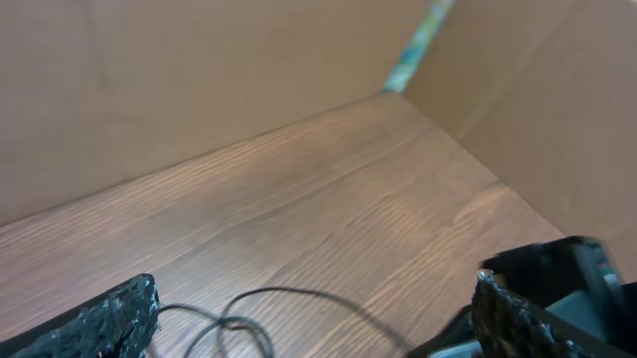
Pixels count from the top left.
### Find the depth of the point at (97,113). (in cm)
roughly 40.8 cm

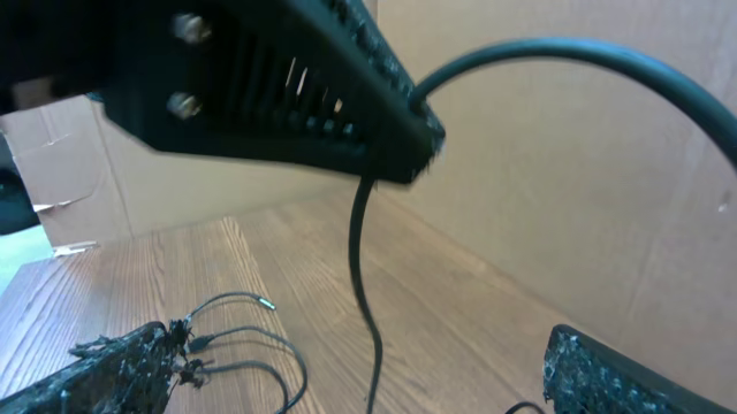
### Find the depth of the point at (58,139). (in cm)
roughly 74.2 cm

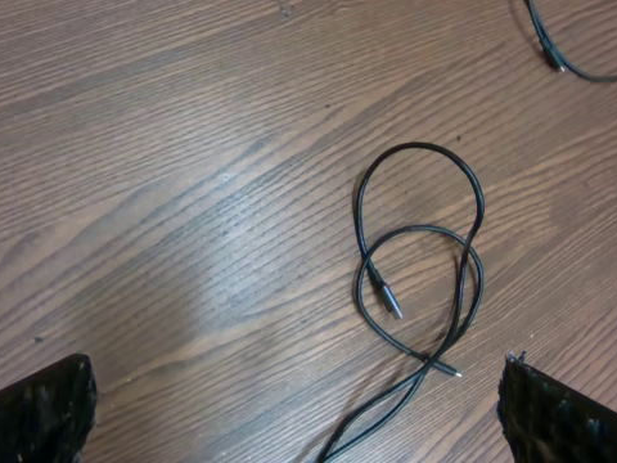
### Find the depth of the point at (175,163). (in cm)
roughly 32.2 cm

